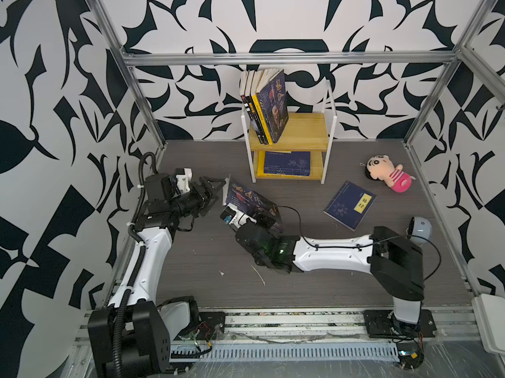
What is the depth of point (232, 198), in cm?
76.2
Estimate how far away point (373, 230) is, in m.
0.51
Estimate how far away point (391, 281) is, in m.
0.46
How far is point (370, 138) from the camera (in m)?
1.29
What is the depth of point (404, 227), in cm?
94.2
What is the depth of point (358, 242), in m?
0.51
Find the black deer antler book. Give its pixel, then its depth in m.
(262, 134), 0.899 m
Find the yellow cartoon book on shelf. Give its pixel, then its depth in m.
(261, 172), 1.057 m
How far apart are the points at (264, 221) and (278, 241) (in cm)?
9.3
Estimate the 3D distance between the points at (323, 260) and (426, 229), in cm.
51.5
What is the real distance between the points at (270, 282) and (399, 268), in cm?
47.1
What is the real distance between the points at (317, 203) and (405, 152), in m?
0.54
